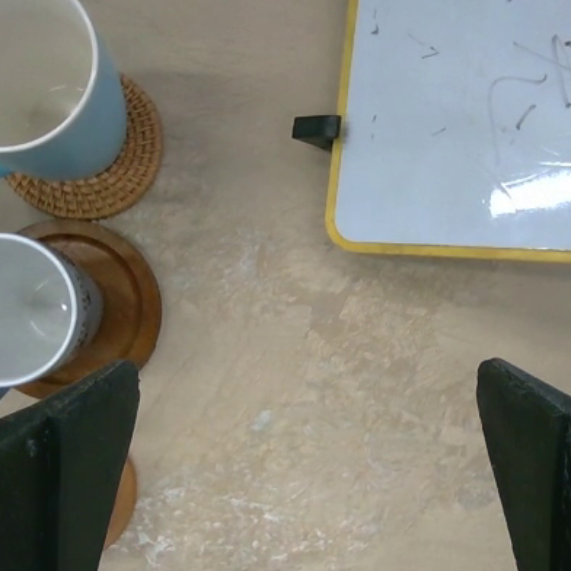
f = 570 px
[INFO] left or right from the gripper to the whiteboard at (542, 101): Right
[INFO] the woven coaster at (102, 195) L-R distance from jaws: Left: 12.5 cm
[INFO] end effector approach distance the whiteboard at (542, 101): 17.9 cm
